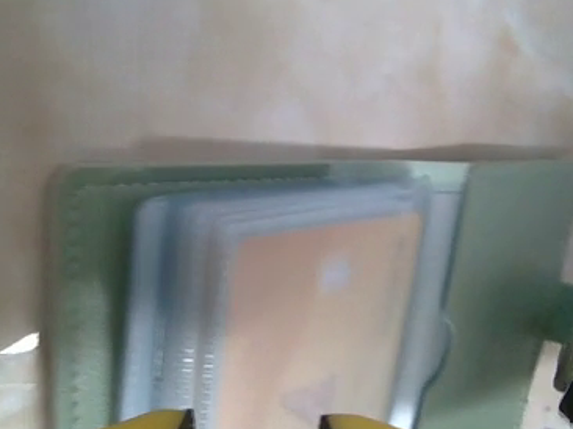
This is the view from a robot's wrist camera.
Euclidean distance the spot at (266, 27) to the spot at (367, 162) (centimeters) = 4.1
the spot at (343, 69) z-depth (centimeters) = 13.0
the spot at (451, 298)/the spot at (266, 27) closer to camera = spot at (266, 27)
